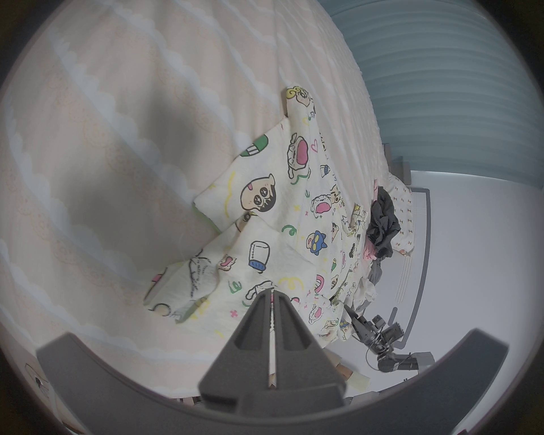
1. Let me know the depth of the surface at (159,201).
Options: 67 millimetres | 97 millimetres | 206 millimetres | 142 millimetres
97 millimetres
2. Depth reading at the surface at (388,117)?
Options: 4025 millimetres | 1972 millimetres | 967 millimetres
967 millimetres
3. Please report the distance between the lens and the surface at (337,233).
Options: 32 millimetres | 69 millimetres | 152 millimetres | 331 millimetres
331 millimetres
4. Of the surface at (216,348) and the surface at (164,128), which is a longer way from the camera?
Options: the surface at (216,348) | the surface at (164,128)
the surface at (216,348)
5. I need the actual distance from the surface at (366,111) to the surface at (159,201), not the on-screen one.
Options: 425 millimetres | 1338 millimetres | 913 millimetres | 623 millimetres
913 millimetres
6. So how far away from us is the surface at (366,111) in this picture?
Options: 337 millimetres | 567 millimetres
567 millimetres
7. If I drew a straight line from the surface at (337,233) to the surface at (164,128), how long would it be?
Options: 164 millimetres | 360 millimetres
360 millimetres
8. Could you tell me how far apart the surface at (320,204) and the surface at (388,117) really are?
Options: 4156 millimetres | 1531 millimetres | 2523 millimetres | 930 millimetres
1531 millimetres
